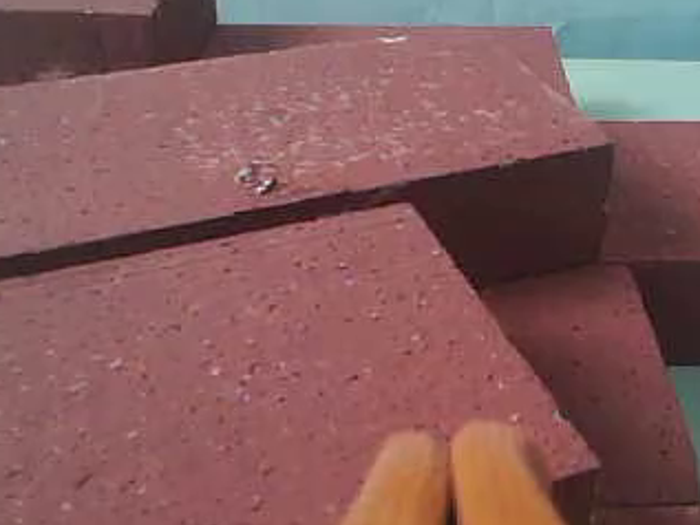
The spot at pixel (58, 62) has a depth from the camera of 19.3 in.
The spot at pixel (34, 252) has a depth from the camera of 12.4 in.
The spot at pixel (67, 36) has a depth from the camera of 19.0 in.
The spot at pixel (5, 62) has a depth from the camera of 19.4 in.
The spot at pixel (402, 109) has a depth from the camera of 15.3 in.
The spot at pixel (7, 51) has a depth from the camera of 19.3 in.
